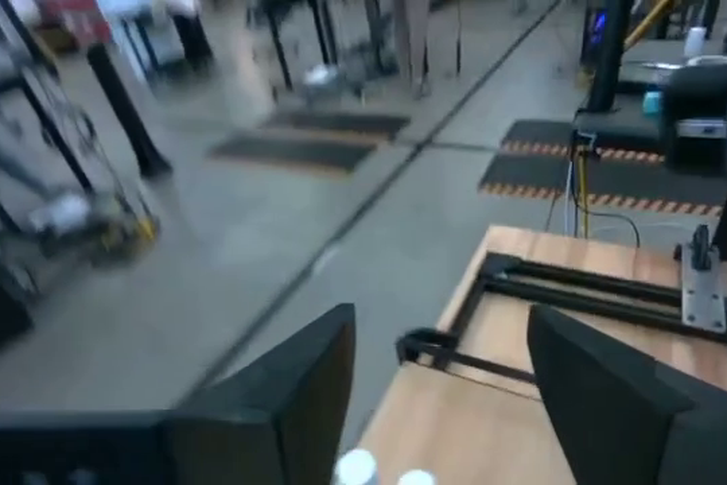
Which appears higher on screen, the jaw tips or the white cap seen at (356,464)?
The jaw tips.

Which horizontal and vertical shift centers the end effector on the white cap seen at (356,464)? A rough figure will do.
Left: 2 inches, down: 7 inches.

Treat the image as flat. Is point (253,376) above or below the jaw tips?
Below.

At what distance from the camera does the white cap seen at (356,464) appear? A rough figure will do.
Approximately 12 inches.

